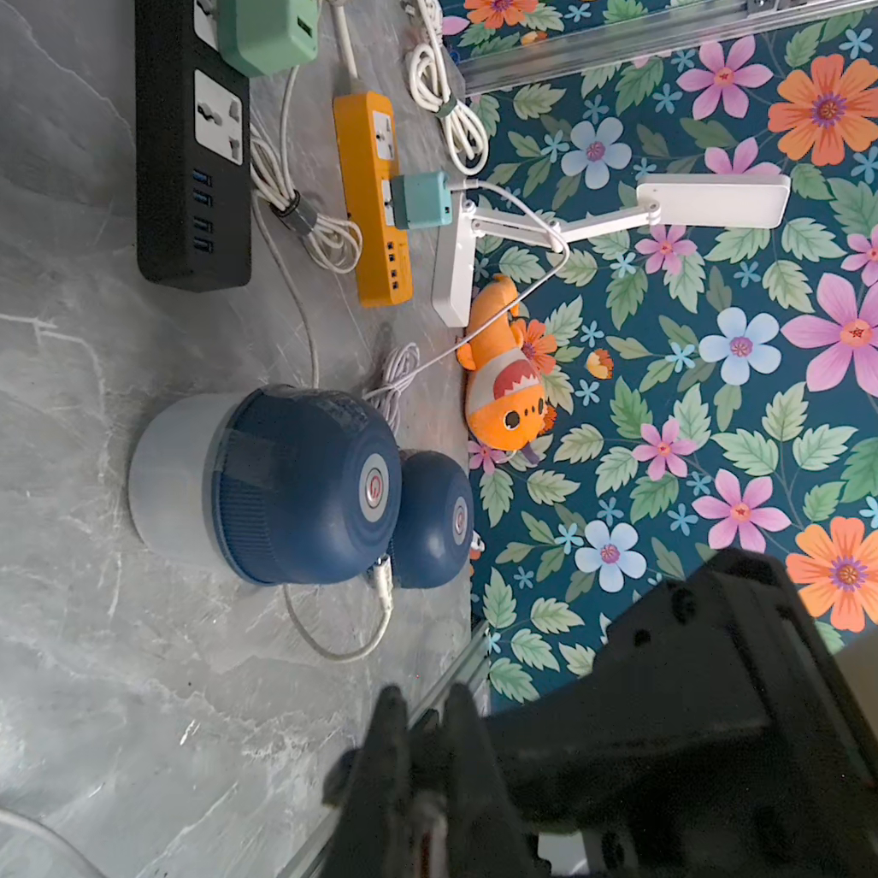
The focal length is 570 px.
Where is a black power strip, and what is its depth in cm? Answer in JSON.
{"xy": [192, 91], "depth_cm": 27.5}
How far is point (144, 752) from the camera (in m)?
0.28
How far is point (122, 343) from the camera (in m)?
0.27
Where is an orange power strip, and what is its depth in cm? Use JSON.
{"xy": [363, 115], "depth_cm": 45.2}
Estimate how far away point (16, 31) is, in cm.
22.9
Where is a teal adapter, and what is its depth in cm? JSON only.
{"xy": [267, 8], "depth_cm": 27.8}
